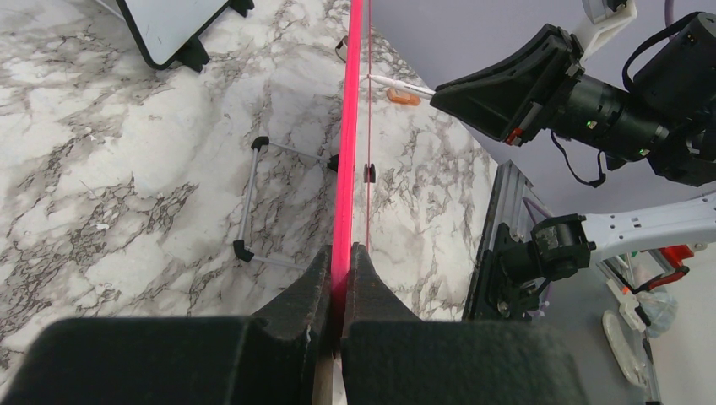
Given the spot at (159, 216) and the spot at (237, 83), the farther one from the lens is the spot at (237, 83).
When the spot at (44, 320) and the spot at (332, 150) are compared by distance to the camera, the closer is the spot at (44, 320).
The straight-line distance between the spot at (331, 17) and the spot at (44, 320) is 0.614 meters.
